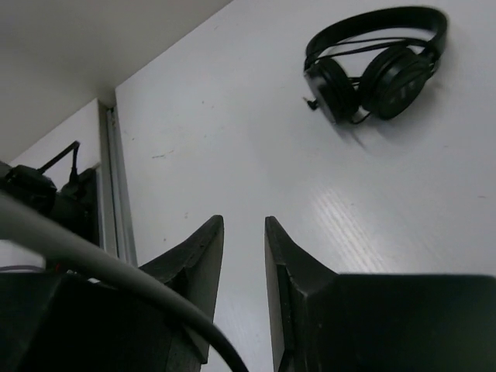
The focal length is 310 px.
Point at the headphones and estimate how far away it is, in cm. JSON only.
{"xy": [391, 81], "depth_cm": 27.0}
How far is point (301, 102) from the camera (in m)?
0.383
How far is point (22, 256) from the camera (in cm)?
48.7
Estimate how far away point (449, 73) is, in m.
0.314
